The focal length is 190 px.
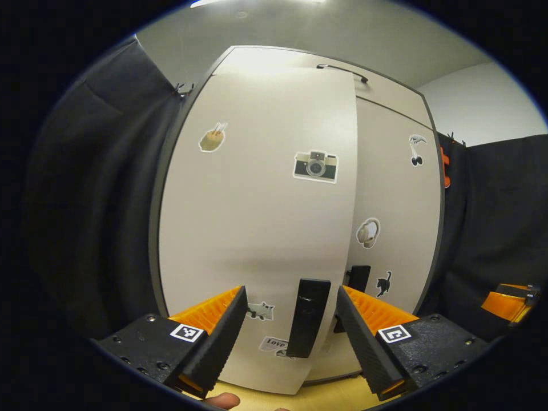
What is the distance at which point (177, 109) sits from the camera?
28.29 inches

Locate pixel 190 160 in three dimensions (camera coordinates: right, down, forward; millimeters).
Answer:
(-105, -63, 206)

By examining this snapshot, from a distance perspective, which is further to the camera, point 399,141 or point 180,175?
point 399,141

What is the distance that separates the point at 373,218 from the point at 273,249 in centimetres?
17.3

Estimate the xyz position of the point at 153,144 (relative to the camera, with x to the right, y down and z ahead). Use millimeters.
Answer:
(-536, -304, 633)

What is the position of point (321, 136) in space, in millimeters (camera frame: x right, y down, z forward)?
(52, -90, 191)

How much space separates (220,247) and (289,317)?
4.76 inches

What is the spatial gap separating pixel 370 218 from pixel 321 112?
19.1 cm

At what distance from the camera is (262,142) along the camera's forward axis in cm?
19.9

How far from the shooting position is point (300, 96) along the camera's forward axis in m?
0.201

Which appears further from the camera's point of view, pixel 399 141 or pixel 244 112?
pixel 399 141

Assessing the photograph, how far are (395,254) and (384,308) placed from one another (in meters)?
0.222

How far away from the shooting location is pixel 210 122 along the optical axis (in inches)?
8.26

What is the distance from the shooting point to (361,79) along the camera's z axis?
268 millimetres

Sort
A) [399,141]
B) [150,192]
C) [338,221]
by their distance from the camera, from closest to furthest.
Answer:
[338,221] → [399,141] → [150,192]

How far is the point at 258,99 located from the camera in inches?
8.16

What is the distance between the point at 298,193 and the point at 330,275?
10.5 centimetres

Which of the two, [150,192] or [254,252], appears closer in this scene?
[254,252]

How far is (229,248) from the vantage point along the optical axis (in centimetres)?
19.1

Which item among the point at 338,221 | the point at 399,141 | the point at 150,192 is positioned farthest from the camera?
the point at 150,192

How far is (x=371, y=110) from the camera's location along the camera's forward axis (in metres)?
0.263

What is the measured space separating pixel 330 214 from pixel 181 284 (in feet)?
0.684

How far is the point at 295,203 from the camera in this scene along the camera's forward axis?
0.612ft
